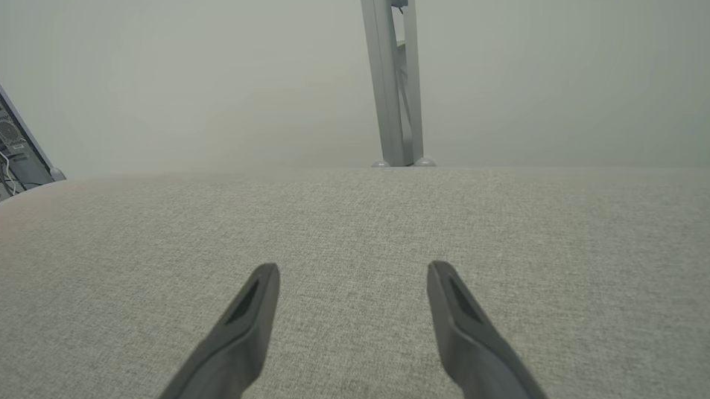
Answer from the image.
From the point at [628, 106] to the grey post at [392, 56] it is 33.0 cm.
Seen from the camera, the point at [10, 211] lies further off than the point at [551, 293] by about 26.3 cm.
From the camera, the point at [628, 106] is more distant than the point at [580, 333] by 35.1 cm.
The grey post at [392, 56] sits 58.1 cm from the camera.
A straight line from the point at [74, 113] to the point at [551, 293] would be 106.7 cm long.
